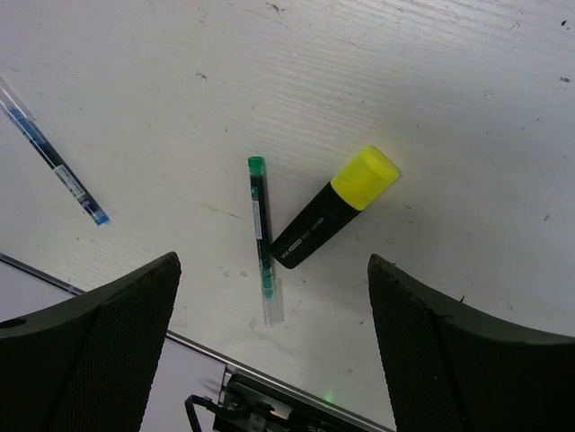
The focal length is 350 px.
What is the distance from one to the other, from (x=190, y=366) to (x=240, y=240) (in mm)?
177

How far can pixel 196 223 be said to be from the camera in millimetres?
278

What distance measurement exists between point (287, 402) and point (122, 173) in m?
0.259

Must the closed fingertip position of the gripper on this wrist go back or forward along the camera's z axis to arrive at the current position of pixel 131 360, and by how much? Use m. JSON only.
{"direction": "back", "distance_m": 0.044}

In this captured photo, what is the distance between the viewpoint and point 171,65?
0.225 meters

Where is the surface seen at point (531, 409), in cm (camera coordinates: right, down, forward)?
(3.9, 3.0, 5.5)

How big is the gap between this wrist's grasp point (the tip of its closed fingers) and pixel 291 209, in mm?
100

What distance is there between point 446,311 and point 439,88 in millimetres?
141

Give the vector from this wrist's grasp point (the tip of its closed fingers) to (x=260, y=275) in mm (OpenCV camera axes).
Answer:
(-16, 27, 132)

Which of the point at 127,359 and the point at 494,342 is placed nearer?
the point at 494,342

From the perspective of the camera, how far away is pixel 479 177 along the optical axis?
0.199m

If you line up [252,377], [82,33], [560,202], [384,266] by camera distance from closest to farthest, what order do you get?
[384,266] < [560,202] < [82,33] < [252,377]

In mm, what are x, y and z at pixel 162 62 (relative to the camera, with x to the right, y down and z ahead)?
(-81, -103, 226)

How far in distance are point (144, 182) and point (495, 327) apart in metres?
0.260

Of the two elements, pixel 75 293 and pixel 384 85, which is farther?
pixel 75 293

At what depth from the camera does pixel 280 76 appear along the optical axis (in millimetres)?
207

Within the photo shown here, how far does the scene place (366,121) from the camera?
0.670ft

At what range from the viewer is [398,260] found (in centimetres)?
23.8

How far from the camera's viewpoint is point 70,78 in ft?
0.830

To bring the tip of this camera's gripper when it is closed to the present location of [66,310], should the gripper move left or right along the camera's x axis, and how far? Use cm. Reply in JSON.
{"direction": "left", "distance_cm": 4.8}

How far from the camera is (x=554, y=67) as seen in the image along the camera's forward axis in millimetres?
166

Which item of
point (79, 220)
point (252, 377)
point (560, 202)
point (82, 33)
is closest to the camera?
point (560, 202)

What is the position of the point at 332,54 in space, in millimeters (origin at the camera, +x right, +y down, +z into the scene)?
(25, -92, 193)

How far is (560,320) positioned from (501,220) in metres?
0.081

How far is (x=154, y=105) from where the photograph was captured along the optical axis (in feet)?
0.794

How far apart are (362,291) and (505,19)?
0.181m

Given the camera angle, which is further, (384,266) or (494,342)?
(384,266)
